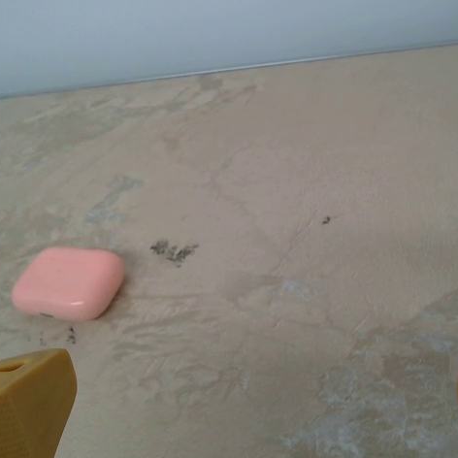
Along the camera's viewing axis, the pink case is 0.210 m out.
The pink case is approximately 0.058 m in width.
